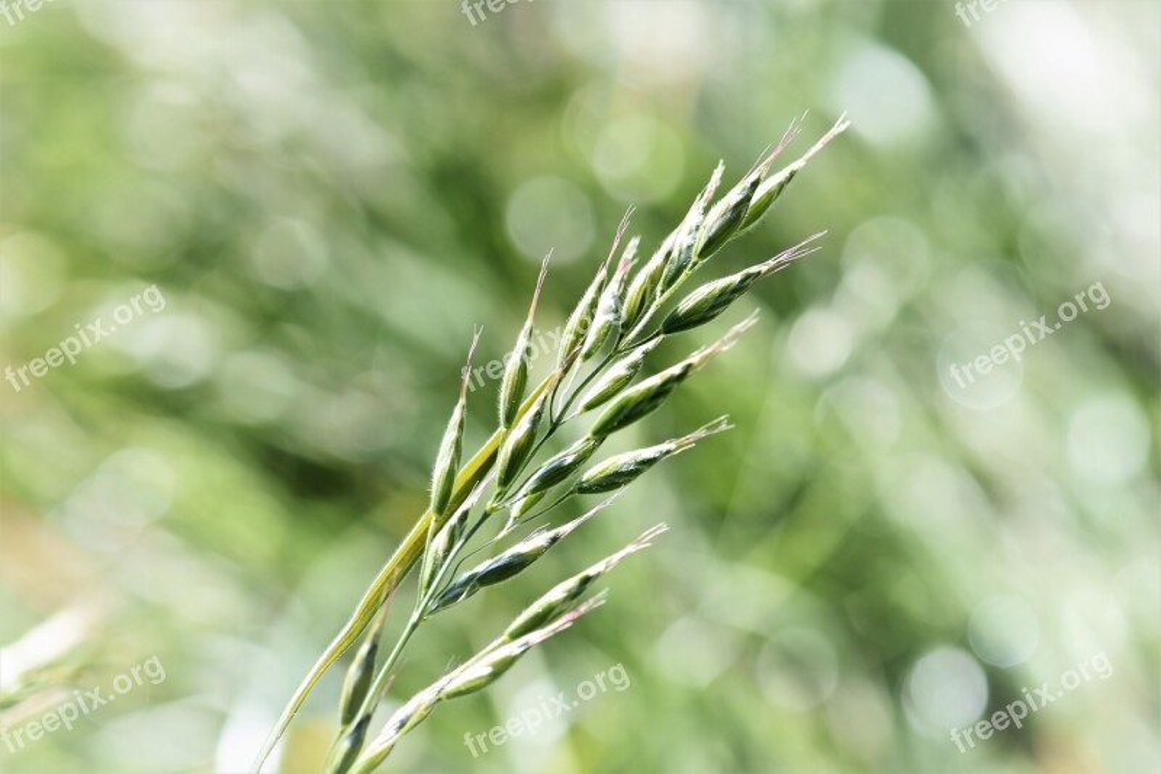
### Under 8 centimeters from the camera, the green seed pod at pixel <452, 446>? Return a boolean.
false

